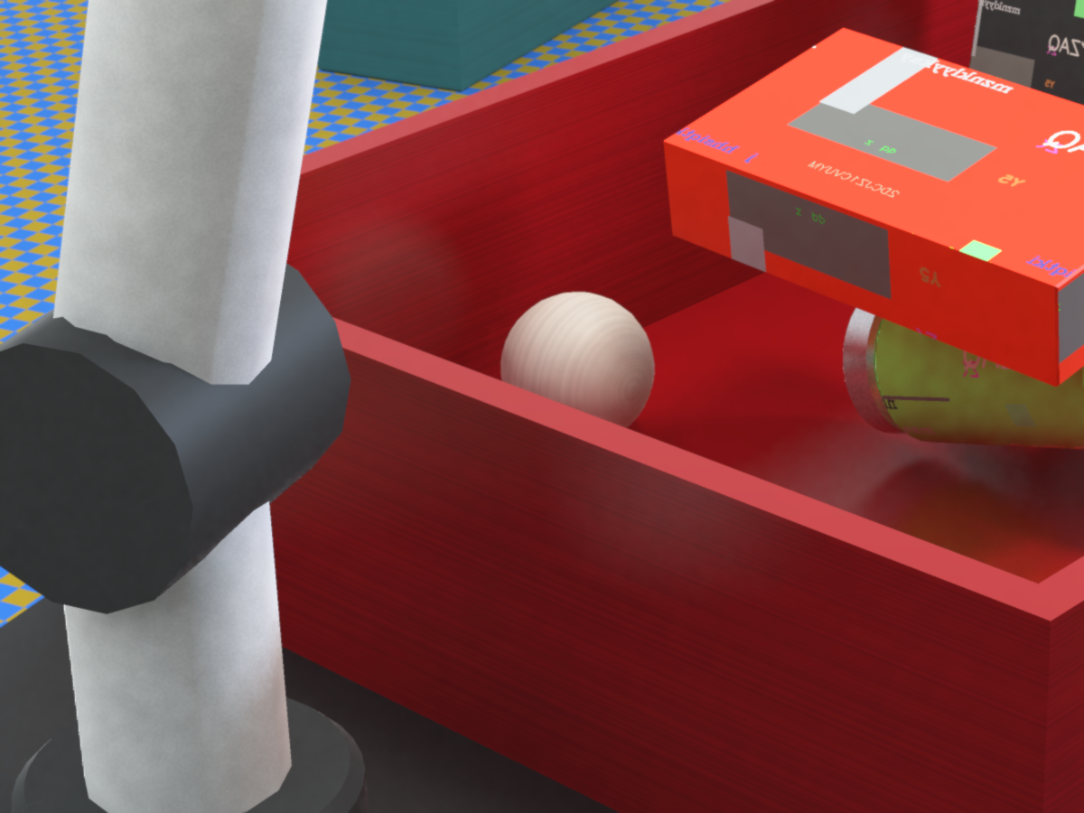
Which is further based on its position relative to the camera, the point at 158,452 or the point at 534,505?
the point at 534,505

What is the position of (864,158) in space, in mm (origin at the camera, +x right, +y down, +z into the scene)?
(109, -84, 1012)

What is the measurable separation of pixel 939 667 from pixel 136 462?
214 millimetres

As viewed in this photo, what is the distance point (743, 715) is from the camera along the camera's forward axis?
2.754ft

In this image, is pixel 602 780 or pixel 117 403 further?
pixel 602 780

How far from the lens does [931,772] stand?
793mm

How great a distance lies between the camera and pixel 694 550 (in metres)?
0.83

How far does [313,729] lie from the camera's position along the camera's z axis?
0.88 metres

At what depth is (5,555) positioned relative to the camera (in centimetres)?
79.7

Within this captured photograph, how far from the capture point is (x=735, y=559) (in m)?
0.82

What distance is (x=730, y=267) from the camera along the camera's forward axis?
1.24m

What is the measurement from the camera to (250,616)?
81.9cm

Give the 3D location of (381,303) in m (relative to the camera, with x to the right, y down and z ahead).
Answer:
(-0.059, -0.038, 1.100)

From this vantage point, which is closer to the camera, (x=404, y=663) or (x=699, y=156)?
(x=404, y=663)

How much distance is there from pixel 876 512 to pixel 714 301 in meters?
0.20

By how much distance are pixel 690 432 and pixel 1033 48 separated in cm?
22.7

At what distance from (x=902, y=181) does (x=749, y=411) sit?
0.542 ft

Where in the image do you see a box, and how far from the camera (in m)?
(901,196), 0.989 m
